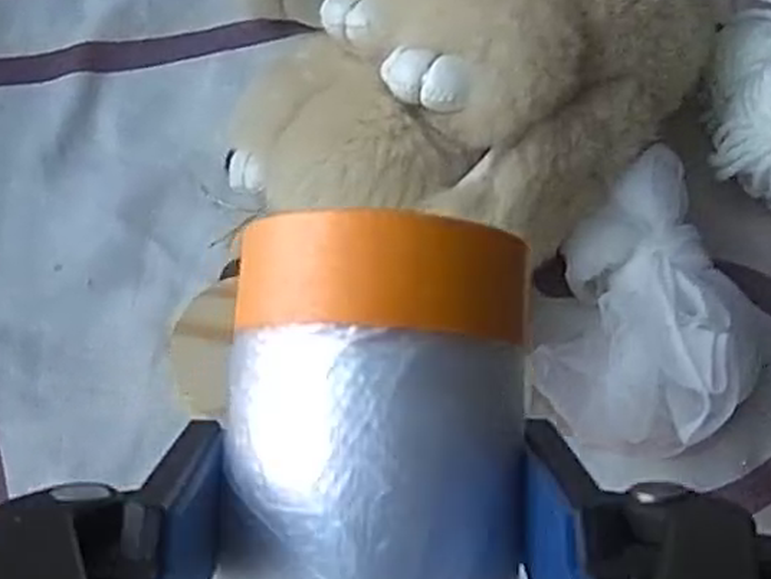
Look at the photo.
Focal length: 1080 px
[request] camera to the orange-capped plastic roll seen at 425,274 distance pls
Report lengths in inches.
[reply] 5.3 inches
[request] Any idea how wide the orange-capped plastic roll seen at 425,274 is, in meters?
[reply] 0.015 meters
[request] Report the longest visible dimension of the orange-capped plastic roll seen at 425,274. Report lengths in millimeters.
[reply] 38 millimeters
